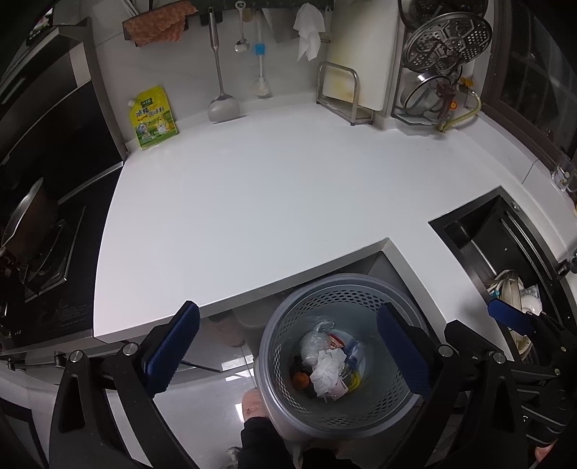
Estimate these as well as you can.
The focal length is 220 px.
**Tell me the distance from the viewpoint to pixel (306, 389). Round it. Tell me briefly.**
Seen from the camera, pixel (306, 389) lies at a depth of 40 cm.

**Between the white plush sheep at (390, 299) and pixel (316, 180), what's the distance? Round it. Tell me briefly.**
I don't see the white plush sheep anywhere in the frame.

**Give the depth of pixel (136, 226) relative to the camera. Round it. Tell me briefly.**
From the viewpoint of this photo, pixel (136, 226) is 34 cm away.

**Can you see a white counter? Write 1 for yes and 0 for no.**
1

